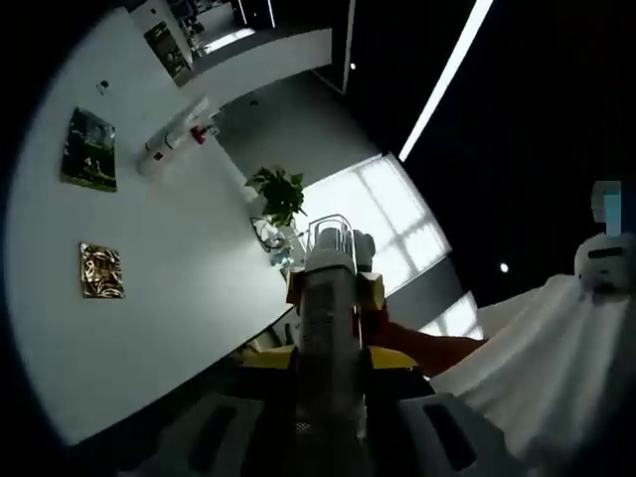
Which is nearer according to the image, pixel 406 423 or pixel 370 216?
pixel 406 423

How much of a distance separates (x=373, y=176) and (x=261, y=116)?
2008mm

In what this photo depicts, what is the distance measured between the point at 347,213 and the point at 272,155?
1.347 m

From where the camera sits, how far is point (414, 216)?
9.067 ft

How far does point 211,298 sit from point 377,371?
14.72 inches

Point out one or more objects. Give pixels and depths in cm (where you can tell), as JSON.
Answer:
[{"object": "white bottle", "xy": [327, 307], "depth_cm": 11.0}, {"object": "green packet", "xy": [89, 149]}, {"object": "white table", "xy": [149, 298]}, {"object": "gold packet", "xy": [100, 270]}]

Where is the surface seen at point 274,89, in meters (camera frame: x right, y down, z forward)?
(-0.938, -2.828, 2.784)

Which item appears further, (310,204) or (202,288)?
(310,204)

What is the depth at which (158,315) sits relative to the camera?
19.7 cm

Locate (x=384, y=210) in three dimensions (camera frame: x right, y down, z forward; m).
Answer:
(0.757, -0.562, 2.751)

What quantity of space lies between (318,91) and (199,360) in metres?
3.920

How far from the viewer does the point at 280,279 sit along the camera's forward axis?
3.501 feet

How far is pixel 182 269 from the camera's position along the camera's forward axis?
0.304 metres

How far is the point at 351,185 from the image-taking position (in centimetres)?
277.1

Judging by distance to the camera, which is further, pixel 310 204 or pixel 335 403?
pixel 310 204

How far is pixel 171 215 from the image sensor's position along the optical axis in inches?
13.04

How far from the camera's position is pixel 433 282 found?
8.737 feet

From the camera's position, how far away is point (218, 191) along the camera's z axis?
2.349 feet
